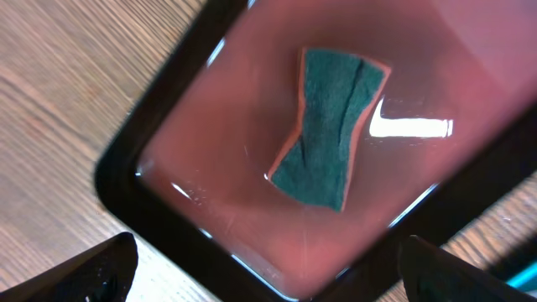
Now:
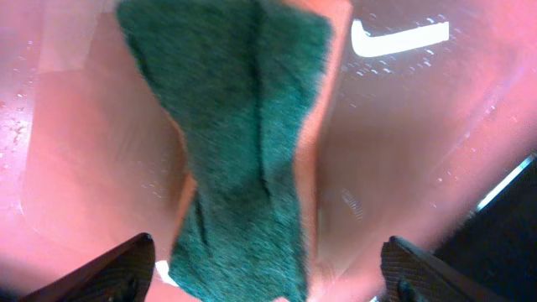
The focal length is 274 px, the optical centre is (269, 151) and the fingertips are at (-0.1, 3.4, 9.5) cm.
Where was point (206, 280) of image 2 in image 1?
[297, 180]
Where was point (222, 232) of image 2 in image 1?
[318, 148]
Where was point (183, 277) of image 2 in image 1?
[280, 177]
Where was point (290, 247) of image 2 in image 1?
[341, 172]
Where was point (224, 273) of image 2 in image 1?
[310, 174]
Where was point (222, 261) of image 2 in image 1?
[312, 167]
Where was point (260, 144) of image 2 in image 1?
[345, 113]
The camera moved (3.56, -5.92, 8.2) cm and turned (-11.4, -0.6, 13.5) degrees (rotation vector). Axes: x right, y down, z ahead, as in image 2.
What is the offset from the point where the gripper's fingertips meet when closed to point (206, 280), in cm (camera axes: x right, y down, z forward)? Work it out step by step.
In image 1: (297, 180)
Lens distortion: small
With the camera's turn undone = (297, 180) rotated by (11.4, 0.6, -13.5) degrees = (300, 118)
Shift in y = 118 - 280 = -162 px
Pixels from centre = 118 - 151 = -33 px
Depth = (focal length * move down - pixels from centre * move ahead) / shift = (274 * (-5.92) - (-33) * 8.2) / (-162) = (-1622.08 - (-270.6)) / (-162) = -1351.48 / (-162) = 8.3 cm
Right of the camera = (x - centre x) * depth / focal length = (206 - 269) * 8.3 / 274 = -1.9 cm
Down from the camera = (y - centre y) * depth / focal length = (280 - 151) * 8.3 / 274 = 3.9 cm
From the fingertips = (right, down, depth) - fingertips = (-1.9, 3.9, 8.3) - (-0.1, 3.4, 9.5) = (-1.8, 0.5, -1.2) cm
Between the fingers? yes
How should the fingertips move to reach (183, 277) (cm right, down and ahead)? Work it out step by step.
In image 1: (280, 177)
Lens distortion: small
With the camera's turn undone = (280, 177) rotated by (11.4, 0.6, -13.5) degrees = (282, 119)
Shift in y = 119 - 277 = -158 px
Pixels from centre = 119 - 151 = -32 px
Depth = (focal length * move down - pixels from centre * move ahead) / shift = (274 * (-5.92) - (-32) * 8.2) / (-158) = (-1622.08 - (-262.4)) / (-158) = -1359.68 / (-158) = 8.6 cm
Right of the camera = (x - centre x) * depth / focal length = (183 - 269) * 8.6 / 274 = -2.7 cm
Down from the camera = (y - centre y) * depth / focal length = (277 - 151) * 8.6 / 274 = 4.0 cm
From the fingertips = (right, down, depth) - fingertips = (-2.7, 4.0, 8.6) - (-0.1, 3.4, 9.5) = (-2.6, 0.6, -0.9) cm
Between the fingers? maybe
